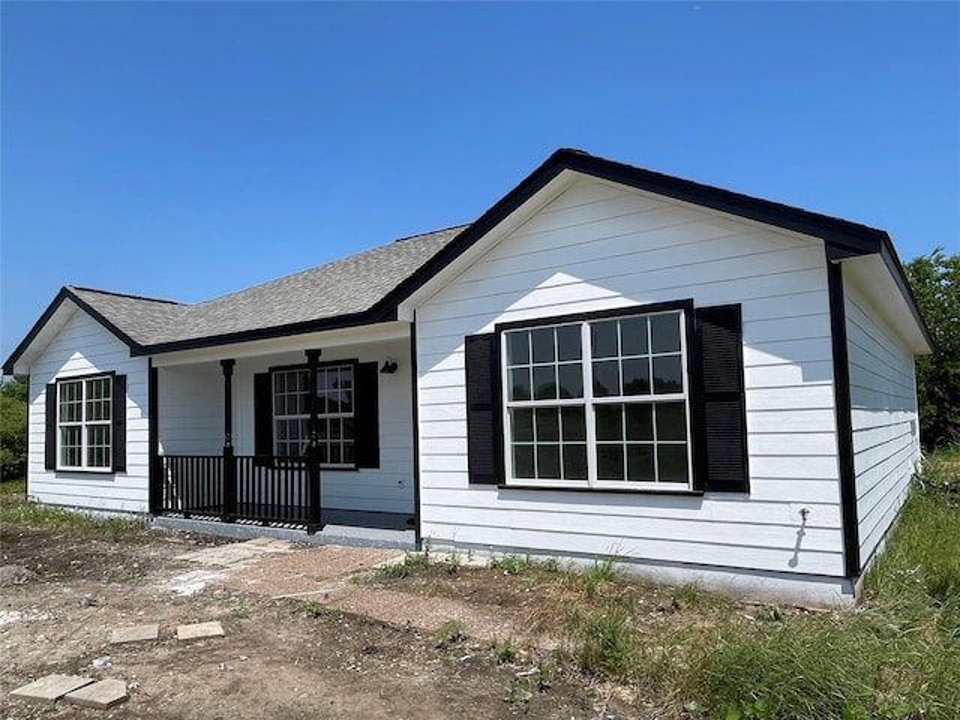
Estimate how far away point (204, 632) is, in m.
4.86
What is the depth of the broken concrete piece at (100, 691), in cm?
372.6
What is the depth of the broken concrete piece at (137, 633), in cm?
483.2
